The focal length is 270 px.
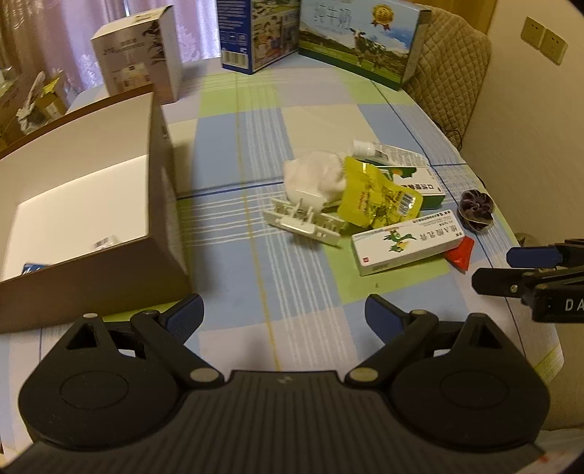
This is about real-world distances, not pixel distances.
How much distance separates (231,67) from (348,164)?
398mm

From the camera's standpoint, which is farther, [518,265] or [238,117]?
[238,117]

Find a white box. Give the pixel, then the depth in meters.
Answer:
(140, 54), 0.334 meters

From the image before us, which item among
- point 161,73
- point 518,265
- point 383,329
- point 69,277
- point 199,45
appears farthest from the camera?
point 199,45

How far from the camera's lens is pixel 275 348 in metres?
0.228

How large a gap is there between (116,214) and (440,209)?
0.424 meters

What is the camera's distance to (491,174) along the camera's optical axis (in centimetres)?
72.9

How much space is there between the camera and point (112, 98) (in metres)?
0.262

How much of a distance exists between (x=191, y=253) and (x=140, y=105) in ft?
0.666

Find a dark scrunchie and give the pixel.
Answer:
[476,207]

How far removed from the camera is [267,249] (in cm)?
28.5

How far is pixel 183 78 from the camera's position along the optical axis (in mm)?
490

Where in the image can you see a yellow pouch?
(379, 199)

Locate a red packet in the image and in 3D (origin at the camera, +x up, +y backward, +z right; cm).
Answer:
(460, 252), at (-2.5, -26.6, 20.0)

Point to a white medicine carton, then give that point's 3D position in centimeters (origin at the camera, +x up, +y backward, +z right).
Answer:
(404, 244), at (-1.4, -25.2, 11.8)

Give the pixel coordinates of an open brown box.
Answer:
(109, 233)

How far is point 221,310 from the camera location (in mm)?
246

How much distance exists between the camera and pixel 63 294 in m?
0.169

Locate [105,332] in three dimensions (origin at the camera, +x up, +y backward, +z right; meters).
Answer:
(-0.034, -0.071, -0.059)

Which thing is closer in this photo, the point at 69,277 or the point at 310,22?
the point at 69,277

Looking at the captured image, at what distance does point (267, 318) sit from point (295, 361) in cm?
4.8

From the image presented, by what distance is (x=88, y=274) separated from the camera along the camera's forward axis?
0.529ft

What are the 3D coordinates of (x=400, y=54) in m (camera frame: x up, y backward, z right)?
(0.348, -0.422, 0.227)
